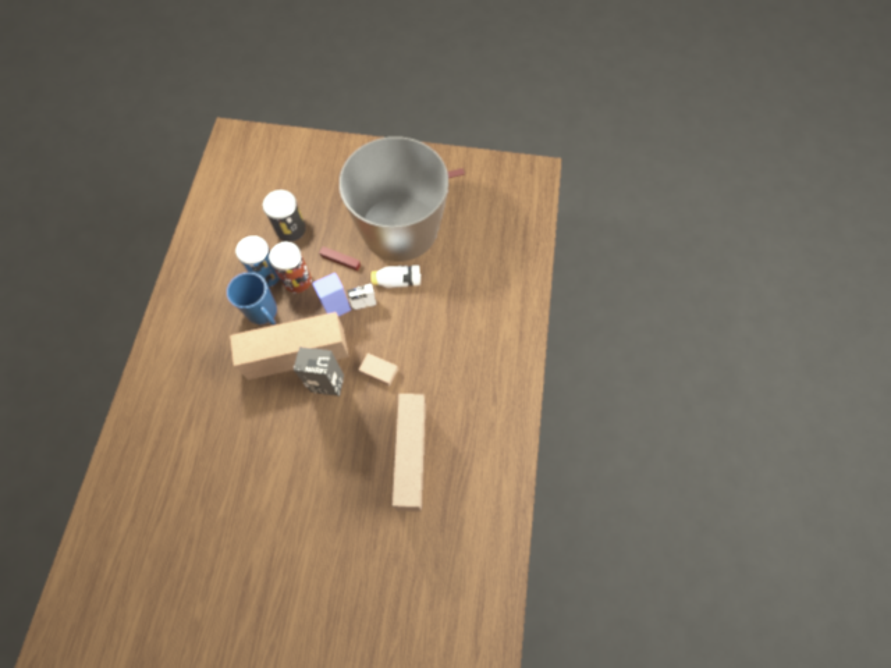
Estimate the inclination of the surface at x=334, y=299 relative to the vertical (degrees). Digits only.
1
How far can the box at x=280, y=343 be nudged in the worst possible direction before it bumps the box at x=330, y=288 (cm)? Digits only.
3.0
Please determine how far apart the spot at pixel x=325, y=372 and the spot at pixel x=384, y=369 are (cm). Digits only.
17.3
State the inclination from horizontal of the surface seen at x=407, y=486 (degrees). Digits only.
0
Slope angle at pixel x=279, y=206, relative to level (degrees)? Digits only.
0
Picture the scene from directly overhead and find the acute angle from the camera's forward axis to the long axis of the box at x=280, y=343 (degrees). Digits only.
75
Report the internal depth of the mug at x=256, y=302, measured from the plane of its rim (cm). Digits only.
9.7
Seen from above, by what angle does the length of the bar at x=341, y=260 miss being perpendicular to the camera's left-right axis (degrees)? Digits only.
68
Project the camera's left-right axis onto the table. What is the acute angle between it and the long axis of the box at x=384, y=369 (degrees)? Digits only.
24
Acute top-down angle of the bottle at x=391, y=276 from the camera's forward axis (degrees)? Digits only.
85
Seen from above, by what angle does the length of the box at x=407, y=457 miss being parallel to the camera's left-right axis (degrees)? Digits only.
89
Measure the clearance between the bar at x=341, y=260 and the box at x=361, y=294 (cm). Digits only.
7.6
